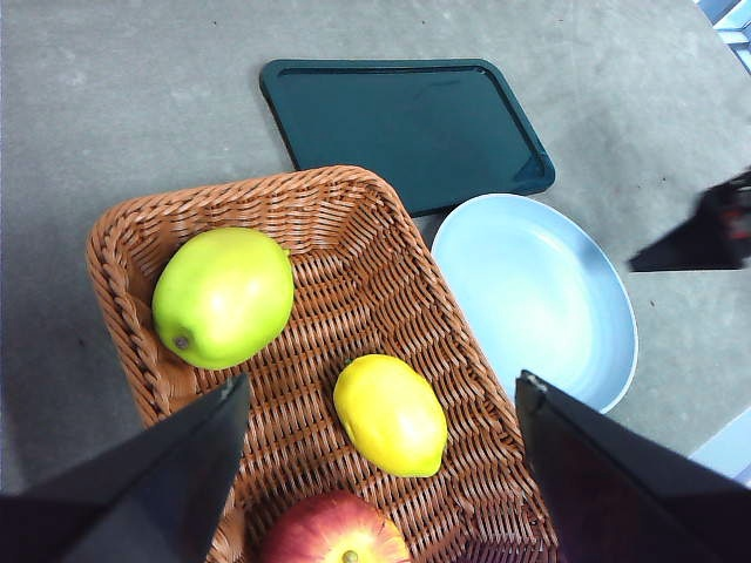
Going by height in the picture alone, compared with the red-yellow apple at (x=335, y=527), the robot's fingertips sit higher.
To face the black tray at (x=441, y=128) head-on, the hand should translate 5.4 centimetres right and 3.0 centimetres up.
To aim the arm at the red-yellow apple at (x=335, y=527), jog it 2.6 centimetres left and 14.2 centimetres down.
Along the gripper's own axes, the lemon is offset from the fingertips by 0.2 centimetres right, 10.3 centimetres down and 15.2 centimetres forward.
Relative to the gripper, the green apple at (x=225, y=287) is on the left.
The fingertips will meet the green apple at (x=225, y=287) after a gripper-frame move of 8.3 centimetres left, 2.9 centimetres down and 15.3 centimetres forward.
